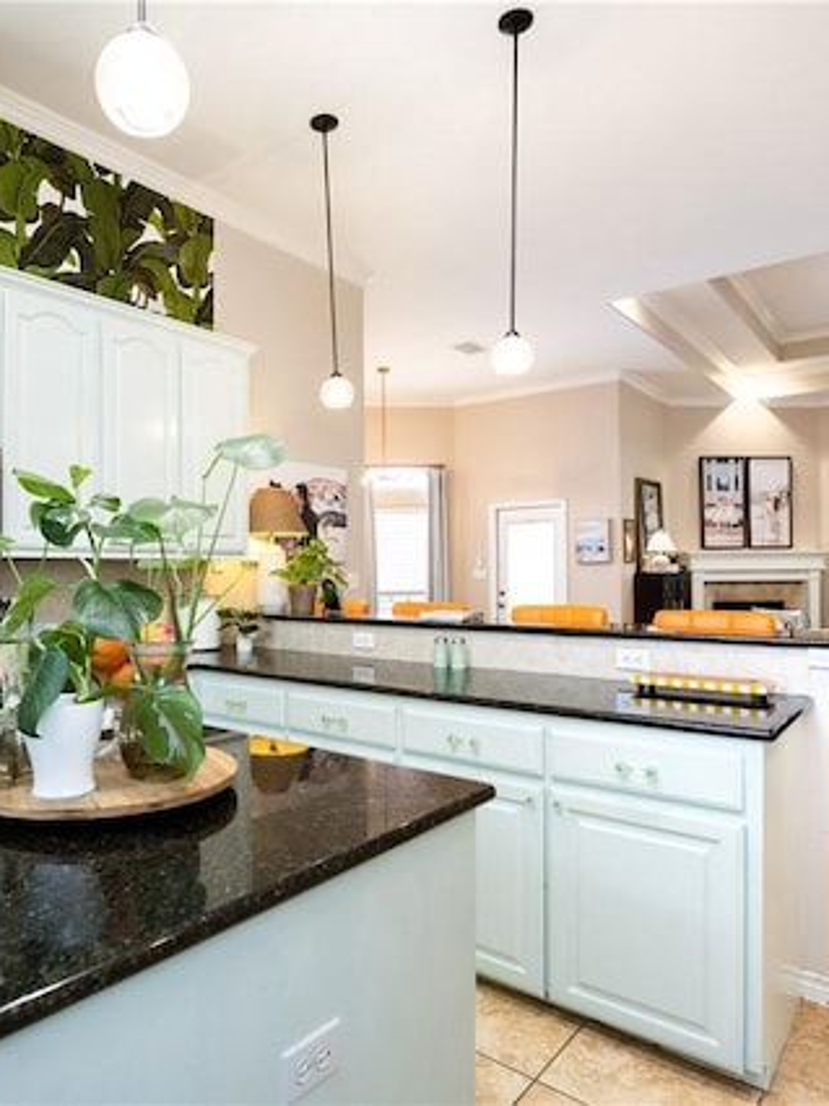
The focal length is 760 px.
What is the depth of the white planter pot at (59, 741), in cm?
114.7
